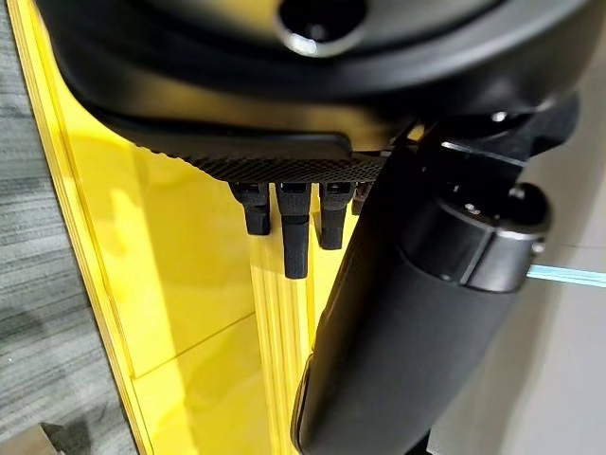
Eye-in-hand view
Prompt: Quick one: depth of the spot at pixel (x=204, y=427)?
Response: 721 mm.

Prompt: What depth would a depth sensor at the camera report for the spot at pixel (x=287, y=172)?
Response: 88 mm.

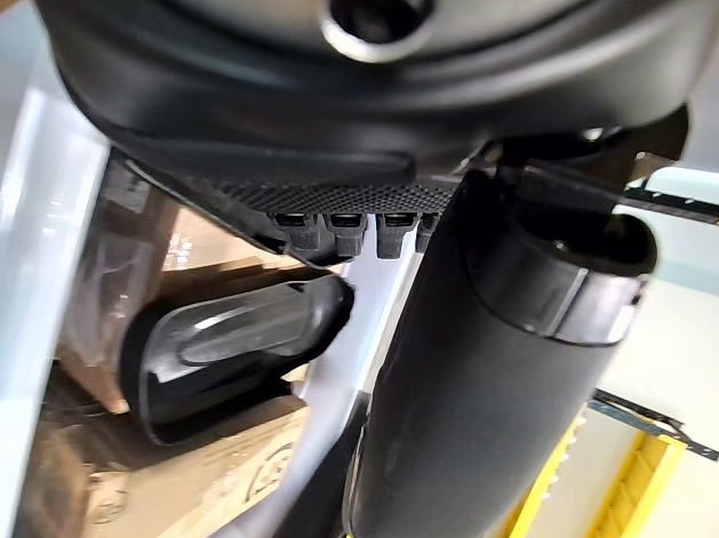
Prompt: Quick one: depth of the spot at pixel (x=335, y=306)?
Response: 458 mm.

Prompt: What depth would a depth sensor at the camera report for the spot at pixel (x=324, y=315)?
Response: 442 mm.

